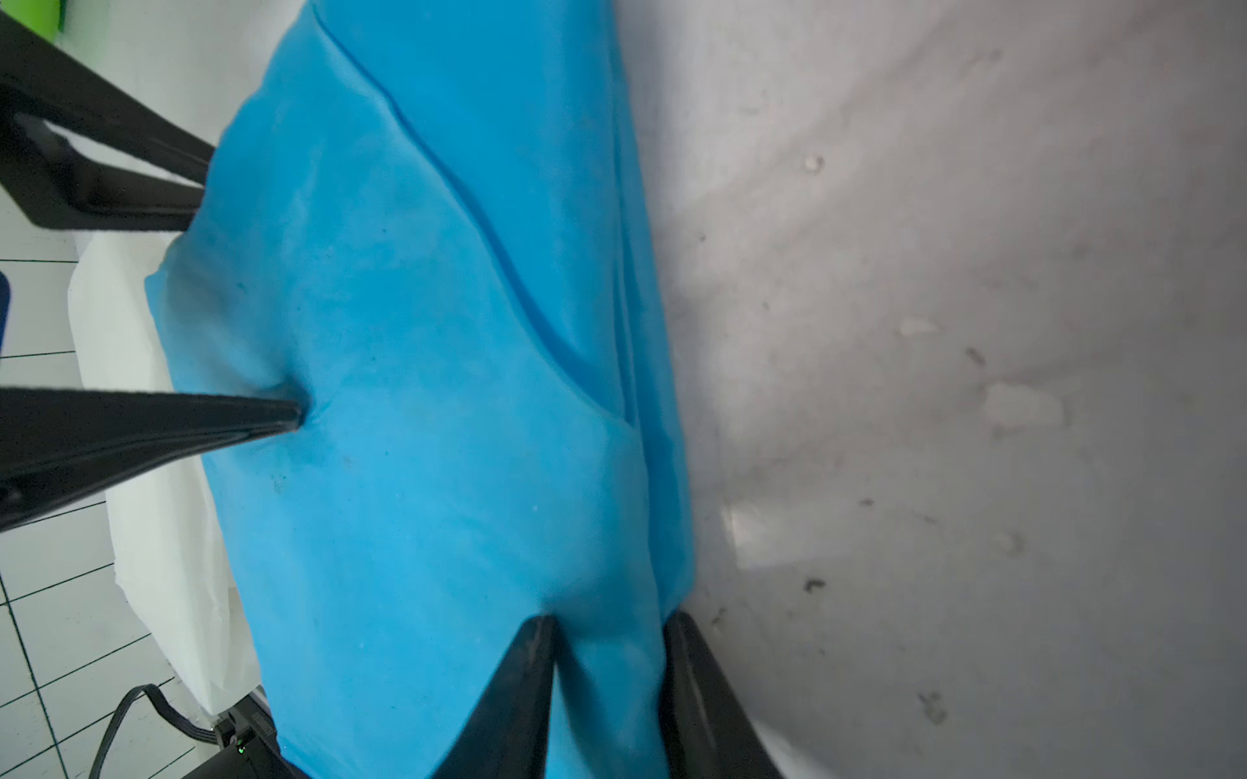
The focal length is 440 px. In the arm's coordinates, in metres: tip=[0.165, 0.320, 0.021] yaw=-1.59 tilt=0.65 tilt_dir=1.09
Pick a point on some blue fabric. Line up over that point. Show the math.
Blue fabric: pixel (409, 269)
Going straight down, the gripper lands at: (612, 638)
Offset right in the picture ≈ -0.044 m
Offset up in the picture ≈ 0.073 m
Picture right, in the arm's axes = (cos(yaw), sin(yaw)) = (cos(-1.59), sin(-1.59)) = (-0.019, -1.000)
Picture up, in the arm's axes = (-sin(yaw), cos(yaw)) = (1.000, -0.019)
Move = offset right × picture right + offset up × picture up = -0.044 × (-0.019, -1.000) + 0.073 × (1.000, -0.019) = (0.074, 0.043) m
New position = tip + move = (0.165, 0.320) + (0.074, 0.043) = (0.239, 0.363) m
Distance to move = √(0.074² + 0.043²) = 0.086 m
Lined up already (within 0.02 m)? 0.086 ≥ 0.02, so no
